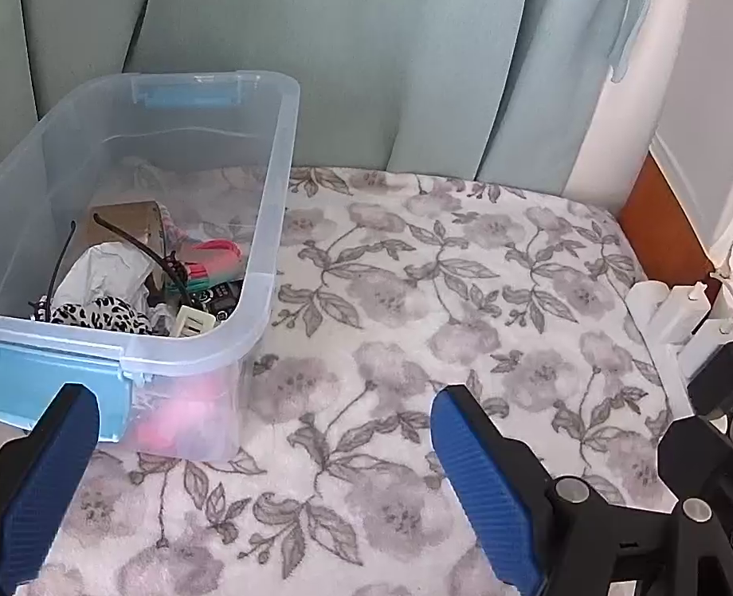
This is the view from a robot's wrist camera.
* **the floral blanket at [392, 350] camera range:** 15.5 inches
* **estimated depth of the spot at [31, 67]:** 13.1 inches
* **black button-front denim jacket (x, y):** no black button-front denim jacket in view
